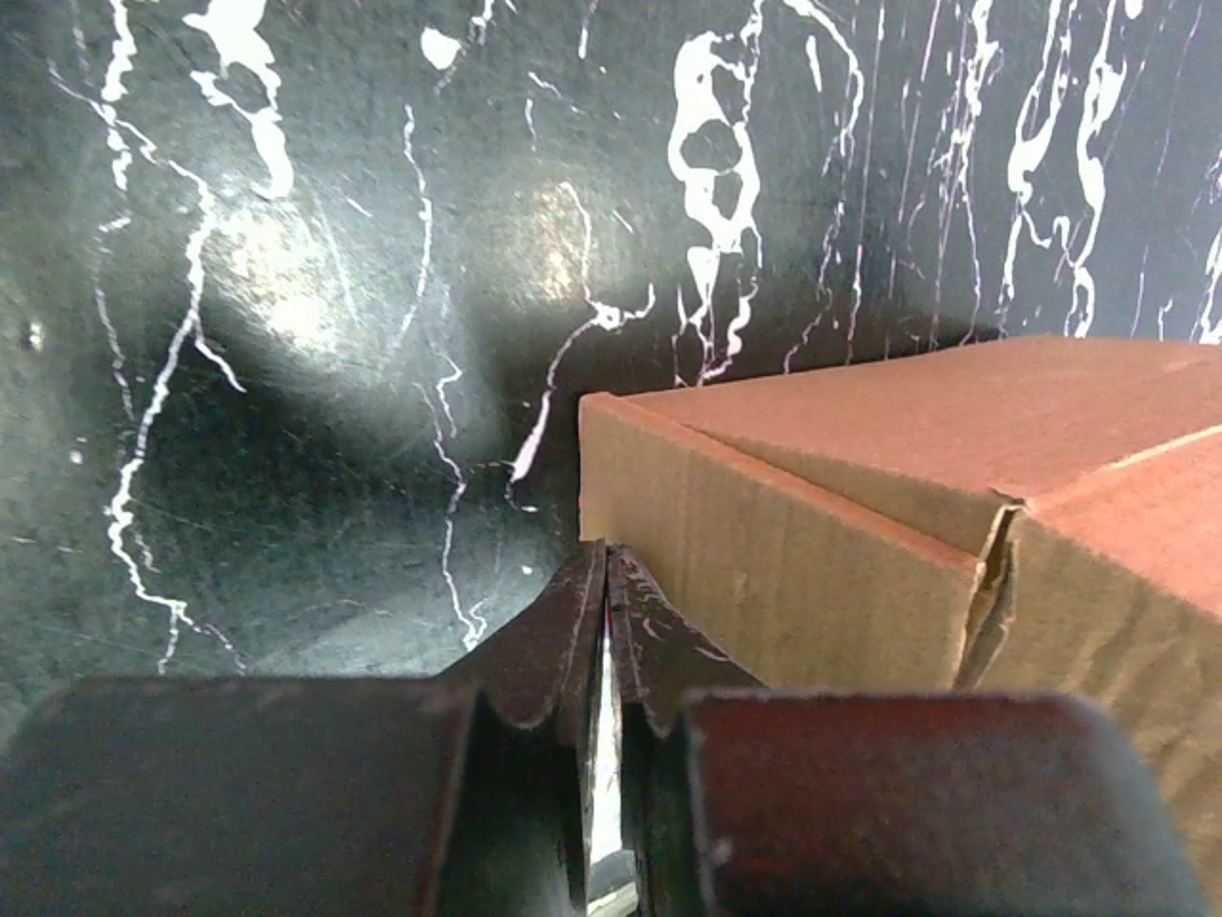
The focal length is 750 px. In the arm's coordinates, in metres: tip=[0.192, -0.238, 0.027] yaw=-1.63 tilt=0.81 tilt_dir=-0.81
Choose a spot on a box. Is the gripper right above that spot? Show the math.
Box: at (986, 516)
Going straight down, the gripper lands at: (604, 562)
Error right in the picture ≈ 0.006 m
Error up in the picture ≈ 0.031 m
Picture right, in the arm's axes = (cos(yaw), sin(yaw)) = (cos(-1.63), sin(-1.63)) = (-0.059, -0.998)
Picture up, in the arm's axes = (-sin(yaw), cos(yaw)) = (0.998, -0.059)
Move = error right × picture right + error up × picture up = 0.006 × (-0.059, -0.998) + 0.031 × (0.998, -0.059) = (0.031, -0.008) m
Target = tip + move = (0.192, -0.238) + (0.031, -0.008) = (0.223, -0.246) m
Distance to move = √(0.031² + (-0.008)²) = 0.032 m
Lined up (within 0.02 m)? 0.032 ≥ 0.02, so no
